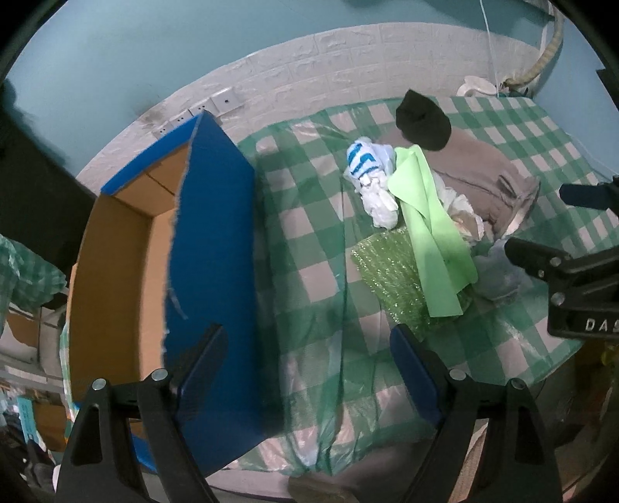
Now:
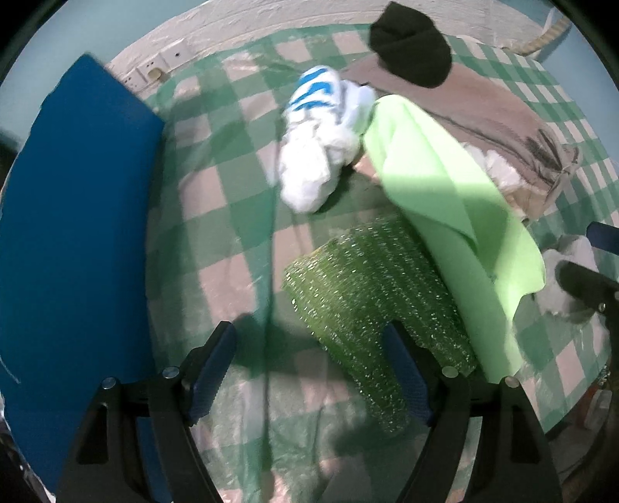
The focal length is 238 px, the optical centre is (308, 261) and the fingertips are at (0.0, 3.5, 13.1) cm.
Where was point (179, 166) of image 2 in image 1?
[277, 205]
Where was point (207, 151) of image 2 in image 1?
[295, 196]
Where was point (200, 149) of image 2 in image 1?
[289, 194]
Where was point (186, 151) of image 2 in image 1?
[279, 194]
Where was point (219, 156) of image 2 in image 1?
[304, 200]
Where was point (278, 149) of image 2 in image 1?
[343, 197]
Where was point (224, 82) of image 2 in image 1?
[295, 143]
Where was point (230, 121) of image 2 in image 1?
[309, 176]
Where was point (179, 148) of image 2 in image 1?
[273, 191]
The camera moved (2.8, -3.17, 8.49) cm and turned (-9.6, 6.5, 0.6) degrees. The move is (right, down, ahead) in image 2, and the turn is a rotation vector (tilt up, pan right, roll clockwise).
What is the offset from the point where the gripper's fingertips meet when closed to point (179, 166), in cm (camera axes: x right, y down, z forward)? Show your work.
Same point in image 1: (277, 205)
Lens distortion: too large to triangulate
Depth ≈ 13.6 cm
Right of the camera ≈ -8.8 cm
Down from the camera ≈ -6.4 cm
From the fingertips = (right, down, depth) - fingertips = (-8.8, -6.4, 13.6) - (0.0, 3.5, 13.1) = (-8.8, -9.9, 0.5) cm
Would closing now pinch that exact spot? no
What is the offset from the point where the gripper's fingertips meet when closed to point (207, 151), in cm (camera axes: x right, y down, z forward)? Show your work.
Same point in image 1: (295, 196)
Lens distortion: too large to triangulate
Depth ≈ 13.9 cm
Right of the camera ≈ -6.9 cm
Down from the camera ≈ -7.5 cm
From the fingertips = (right, down, depth) - fingertips = (-6.9, -7.5, 13.9) - (0.0, 3.5, 13.1) = (-6.9, -11.0, 0.8) cm
Would closing now pinch that exact spot? no
